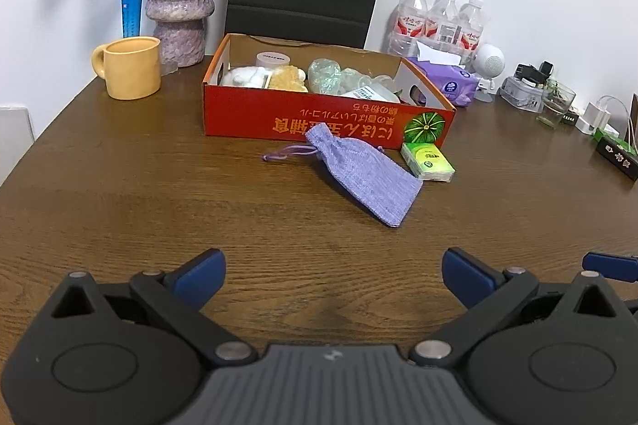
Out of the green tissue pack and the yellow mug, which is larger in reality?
yellow mug
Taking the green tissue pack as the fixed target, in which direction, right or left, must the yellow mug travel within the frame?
right
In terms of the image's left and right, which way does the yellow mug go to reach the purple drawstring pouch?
right
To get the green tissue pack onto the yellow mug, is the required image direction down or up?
up
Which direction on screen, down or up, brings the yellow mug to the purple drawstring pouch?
down
